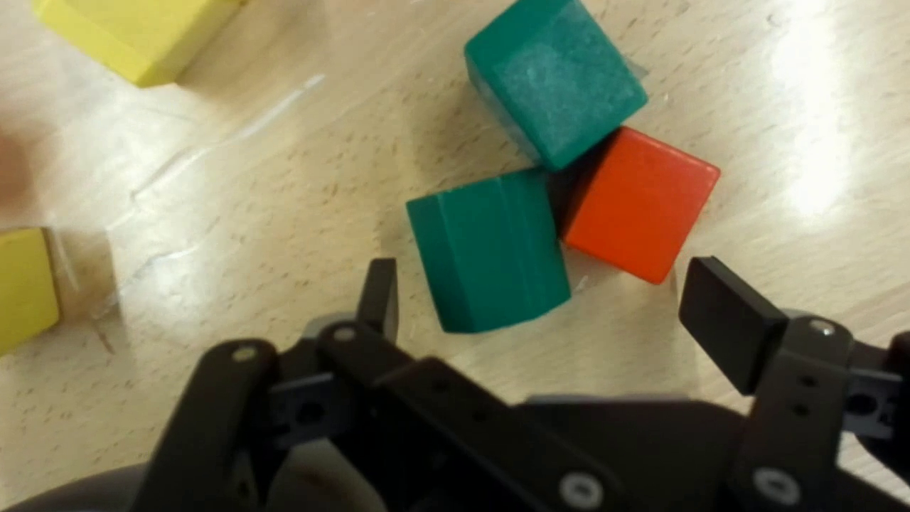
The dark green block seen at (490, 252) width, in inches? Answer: 1.6 in wide.
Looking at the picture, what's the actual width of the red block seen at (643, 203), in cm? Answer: Around 3.2 cm across.
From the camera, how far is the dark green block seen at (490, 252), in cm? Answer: Depth: 14.9 cm.
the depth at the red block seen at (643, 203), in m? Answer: The red block seen at (643, 203) sits about 0.147 m away.
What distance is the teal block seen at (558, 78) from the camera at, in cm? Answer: Somewhere near 13.3 cm.
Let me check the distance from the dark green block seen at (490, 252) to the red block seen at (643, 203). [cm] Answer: ~4.5 cm
